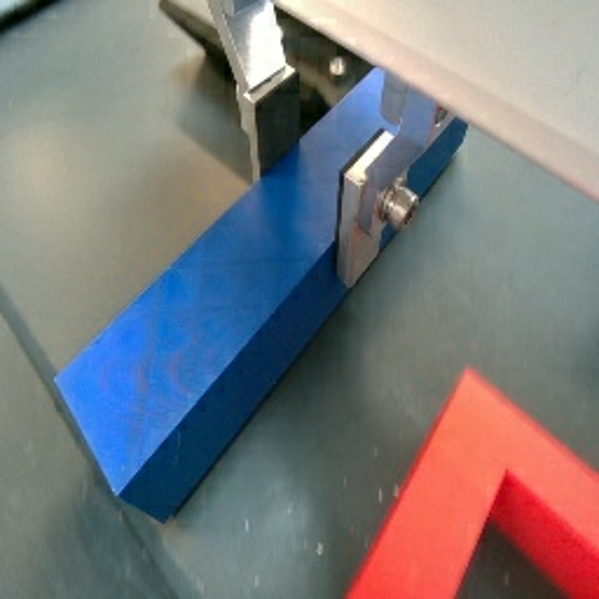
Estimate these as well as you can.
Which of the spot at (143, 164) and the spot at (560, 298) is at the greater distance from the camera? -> The spot at (143, 164).
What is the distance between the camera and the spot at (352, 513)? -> Approx. 12.9cm.
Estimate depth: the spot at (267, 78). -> Approx. 14.1cm.
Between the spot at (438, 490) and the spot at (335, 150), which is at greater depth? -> The spot at (335, 150).
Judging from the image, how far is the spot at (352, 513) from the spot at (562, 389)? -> Approx. 9.3cm.
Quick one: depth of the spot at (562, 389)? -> Approx. 14.4cm.
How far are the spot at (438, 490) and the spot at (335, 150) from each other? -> Approx. 11.0cm.
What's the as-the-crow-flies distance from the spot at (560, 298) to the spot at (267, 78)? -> Approx. 14.6cm.
